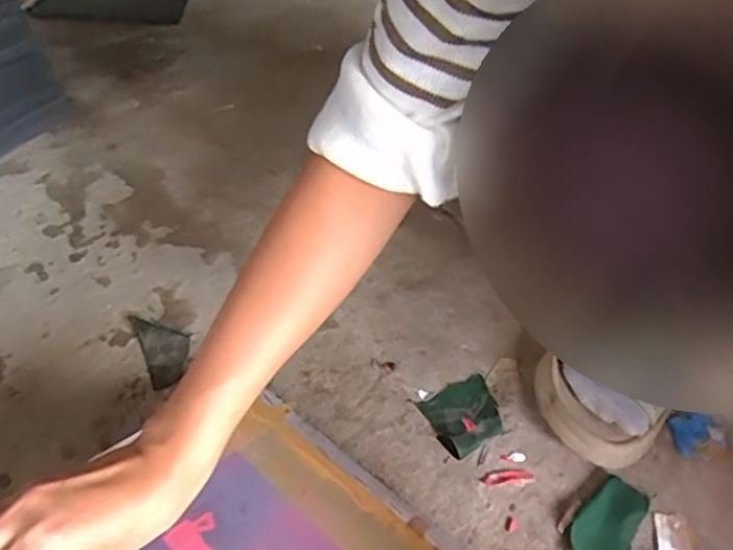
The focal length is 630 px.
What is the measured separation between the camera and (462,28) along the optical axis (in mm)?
269

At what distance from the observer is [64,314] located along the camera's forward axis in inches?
23.33

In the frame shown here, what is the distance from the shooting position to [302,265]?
1.154ft

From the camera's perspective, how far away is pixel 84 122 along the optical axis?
0.765 metres

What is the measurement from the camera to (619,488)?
477 mm

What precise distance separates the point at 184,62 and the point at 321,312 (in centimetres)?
63.6

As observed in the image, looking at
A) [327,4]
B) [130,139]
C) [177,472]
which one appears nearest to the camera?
[177,472]

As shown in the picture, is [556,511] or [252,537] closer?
[252,537]

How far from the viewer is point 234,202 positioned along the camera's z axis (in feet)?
2.252

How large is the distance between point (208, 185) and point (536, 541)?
0.486 metres

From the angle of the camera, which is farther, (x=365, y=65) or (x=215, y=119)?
(x=215, y=119)

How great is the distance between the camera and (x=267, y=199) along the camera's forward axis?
688 millimetres

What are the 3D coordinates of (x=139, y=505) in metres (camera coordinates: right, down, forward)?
(-0.119, 0.121, 0.330)

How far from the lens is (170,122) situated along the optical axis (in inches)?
31.08

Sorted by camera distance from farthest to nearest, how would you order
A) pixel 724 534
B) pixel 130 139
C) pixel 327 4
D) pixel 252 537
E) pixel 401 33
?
pixel 327 4 > pixel 130 139 > pixel 724 534 > pixel 252 537 > pixel 401 33

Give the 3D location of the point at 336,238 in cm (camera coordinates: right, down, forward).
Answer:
(-1.7, -2.0, 35.3)

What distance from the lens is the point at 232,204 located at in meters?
0.683

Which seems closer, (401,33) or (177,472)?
(401,33)

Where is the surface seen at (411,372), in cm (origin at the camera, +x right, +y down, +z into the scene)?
(4.0, 8.7, 55.5)

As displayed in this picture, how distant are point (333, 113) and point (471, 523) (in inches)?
12.77

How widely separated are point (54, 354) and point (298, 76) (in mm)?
489

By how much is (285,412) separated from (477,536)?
6.78 inches

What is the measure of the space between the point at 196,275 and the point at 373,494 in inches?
11.70
